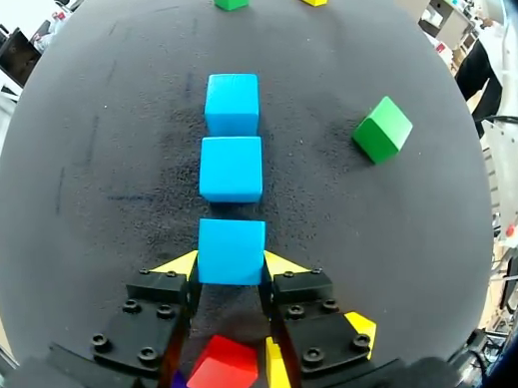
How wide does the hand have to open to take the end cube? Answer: Approximately 0.030 meters.
